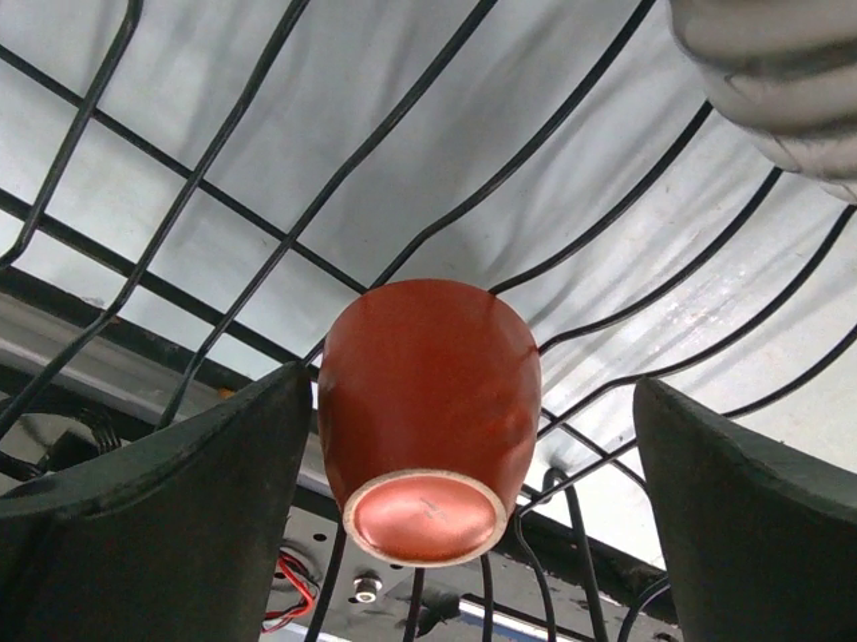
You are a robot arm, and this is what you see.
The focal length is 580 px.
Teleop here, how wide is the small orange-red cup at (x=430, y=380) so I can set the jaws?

About 0.051 metres

